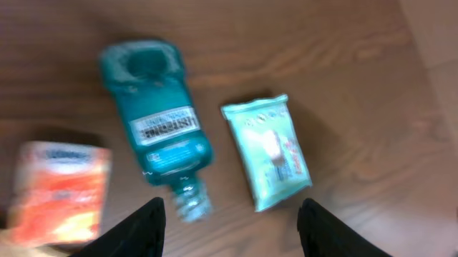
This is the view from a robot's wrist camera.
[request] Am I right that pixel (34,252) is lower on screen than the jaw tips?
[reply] Yes.
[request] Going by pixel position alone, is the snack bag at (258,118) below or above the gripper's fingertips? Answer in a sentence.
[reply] The snack bag at (258,118) appears above the gripper's fingertips in the shot.
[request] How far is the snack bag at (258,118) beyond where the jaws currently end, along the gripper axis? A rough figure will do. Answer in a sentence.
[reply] Ignoring sideways offset, the snack bag at (258,118) is ahead of the fingertips along the approach axis by 17 cm.
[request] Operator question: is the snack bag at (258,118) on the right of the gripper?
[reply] Yes.
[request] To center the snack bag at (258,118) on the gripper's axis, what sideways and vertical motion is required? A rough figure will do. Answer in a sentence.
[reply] Aligning the claw with the snack bag at (258,118) in gripper coordinates takes 3 cm right and 3 cm down.
